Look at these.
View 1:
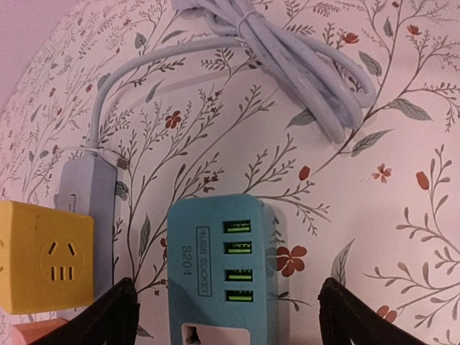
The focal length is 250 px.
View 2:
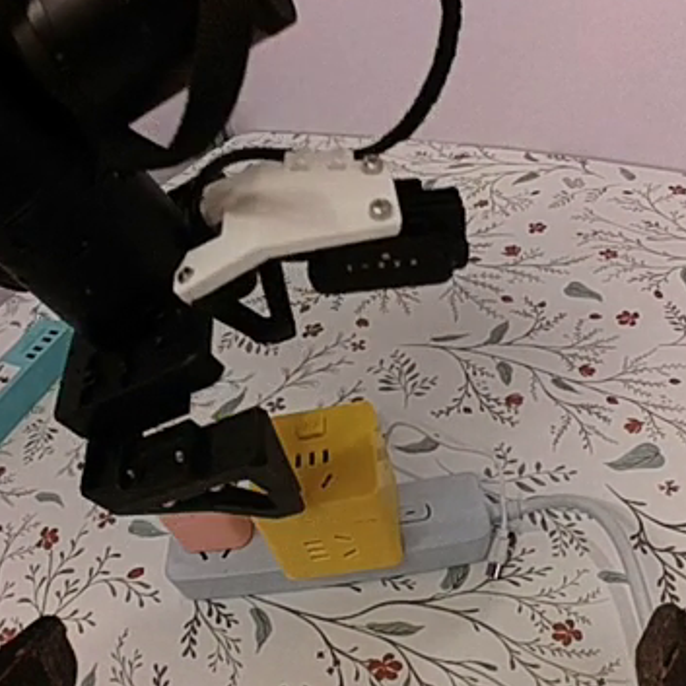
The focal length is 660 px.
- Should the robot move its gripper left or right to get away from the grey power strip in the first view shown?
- right
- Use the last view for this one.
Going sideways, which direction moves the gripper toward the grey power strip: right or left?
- right
